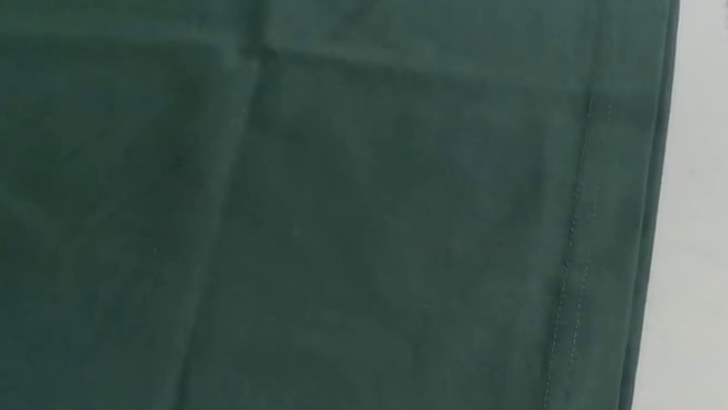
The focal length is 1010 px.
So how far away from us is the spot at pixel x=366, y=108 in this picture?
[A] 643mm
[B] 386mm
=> B
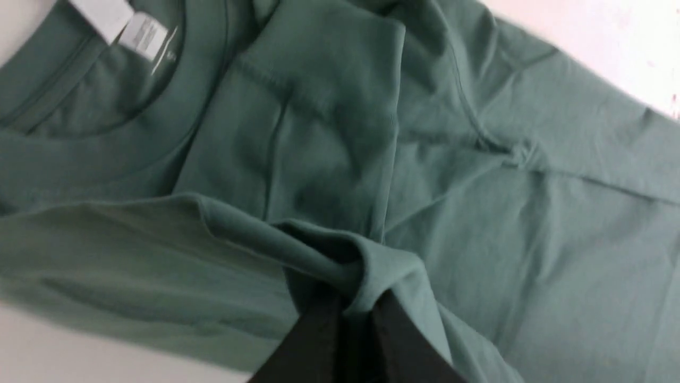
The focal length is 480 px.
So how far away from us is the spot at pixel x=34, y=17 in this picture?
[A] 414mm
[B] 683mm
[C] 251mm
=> C
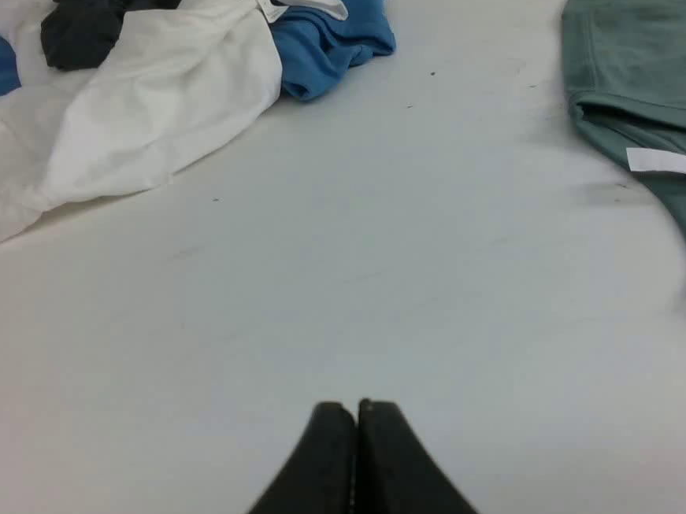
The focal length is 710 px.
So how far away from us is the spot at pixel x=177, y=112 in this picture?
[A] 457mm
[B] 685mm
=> A
